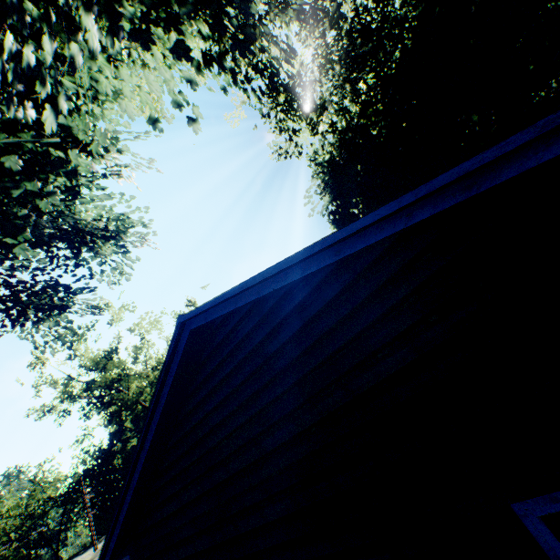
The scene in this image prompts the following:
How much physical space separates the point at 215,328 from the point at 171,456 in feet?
9.07

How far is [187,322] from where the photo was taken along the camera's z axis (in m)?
4.04

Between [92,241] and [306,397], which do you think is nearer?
[306,397]

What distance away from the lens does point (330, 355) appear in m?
3.17

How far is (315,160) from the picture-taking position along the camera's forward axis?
1696cm

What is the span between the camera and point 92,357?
2003 centimetres

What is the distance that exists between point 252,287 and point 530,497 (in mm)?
2799

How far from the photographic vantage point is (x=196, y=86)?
6.34 meters

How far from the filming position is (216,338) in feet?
14.6

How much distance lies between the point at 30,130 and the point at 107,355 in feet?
45.6

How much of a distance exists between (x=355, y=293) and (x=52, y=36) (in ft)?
17.8

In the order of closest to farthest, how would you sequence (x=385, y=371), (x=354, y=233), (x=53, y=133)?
(x=354, y=233), (x=385, y=371), (x=53, y=133)

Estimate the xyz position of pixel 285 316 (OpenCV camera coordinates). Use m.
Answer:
(0.08, 0.46, 3.57)

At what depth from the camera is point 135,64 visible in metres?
13.5

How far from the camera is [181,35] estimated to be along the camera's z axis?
4492mm

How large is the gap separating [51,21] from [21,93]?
6301mm

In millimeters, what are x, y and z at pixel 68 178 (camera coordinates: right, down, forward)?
(-9968, -4796, 13856)

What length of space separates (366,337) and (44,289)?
22432mm

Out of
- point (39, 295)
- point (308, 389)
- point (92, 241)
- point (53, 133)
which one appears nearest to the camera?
point (308, 389)

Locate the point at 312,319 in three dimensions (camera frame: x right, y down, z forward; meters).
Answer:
(0.37, 0.45, 3.32)

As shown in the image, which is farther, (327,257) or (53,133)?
(53,133)

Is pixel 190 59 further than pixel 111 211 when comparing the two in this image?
No

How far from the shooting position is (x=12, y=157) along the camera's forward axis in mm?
10660
